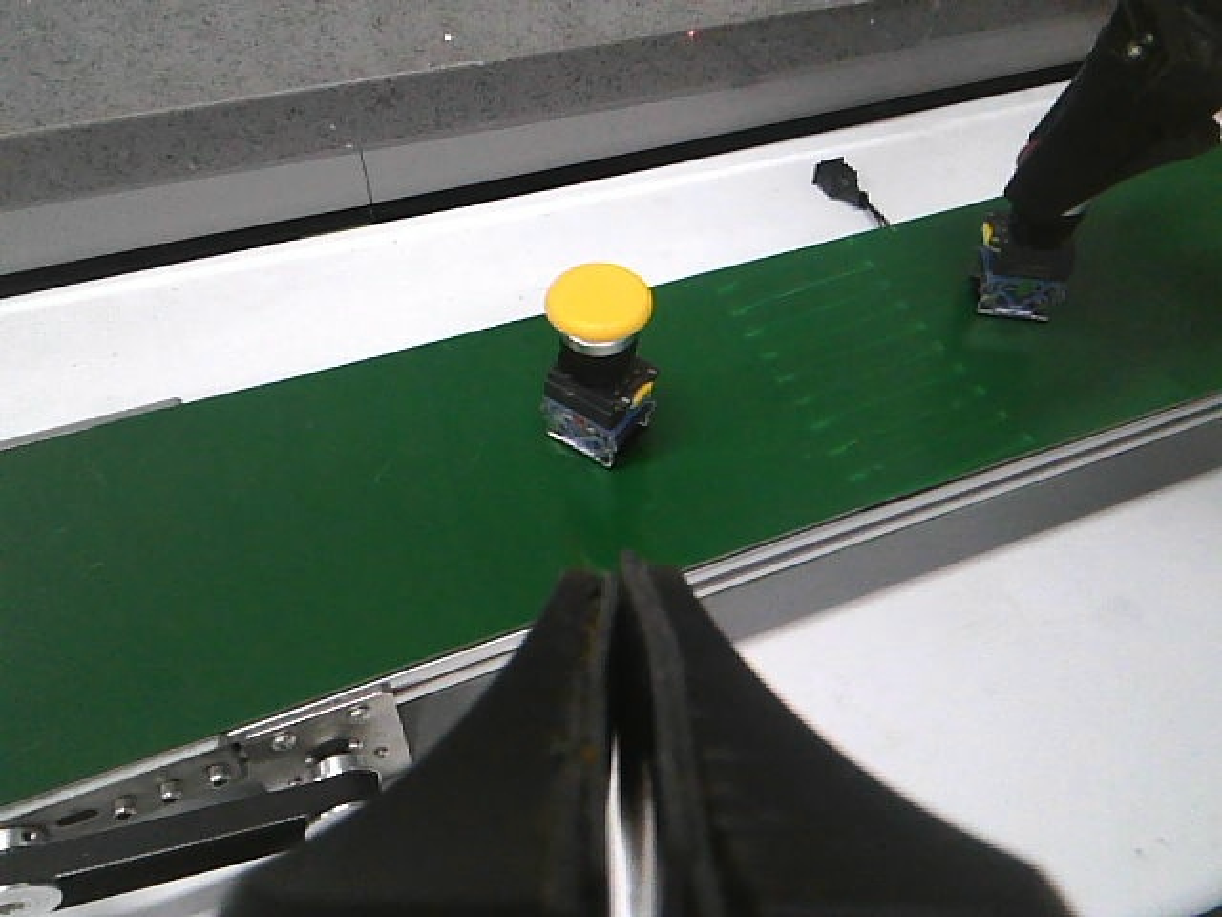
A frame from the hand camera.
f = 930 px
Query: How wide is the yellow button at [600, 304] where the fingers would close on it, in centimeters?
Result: Around 3.5 cm
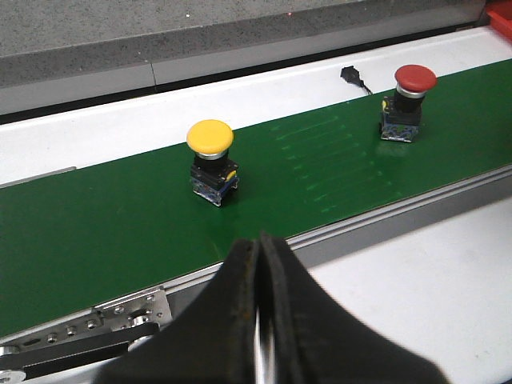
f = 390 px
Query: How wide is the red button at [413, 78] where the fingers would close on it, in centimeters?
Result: Around 3.6 cm
